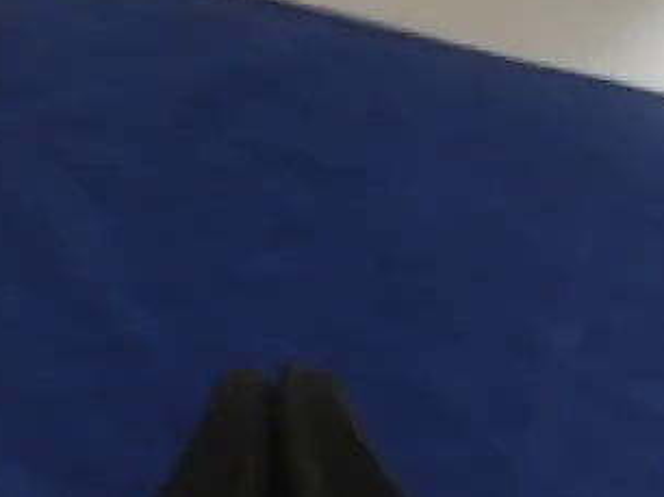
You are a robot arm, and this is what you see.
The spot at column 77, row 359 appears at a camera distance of 29.1 cm.
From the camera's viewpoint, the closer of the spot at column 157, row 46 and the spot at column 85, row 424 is the spot at column 85, row 424.
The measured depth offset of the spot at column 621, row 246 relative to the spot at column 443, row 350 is 5.1 cm.
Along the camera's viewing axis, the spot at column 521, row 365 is 34.3 cm out.
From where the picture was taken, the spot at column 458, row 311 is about 34.5 cm away.
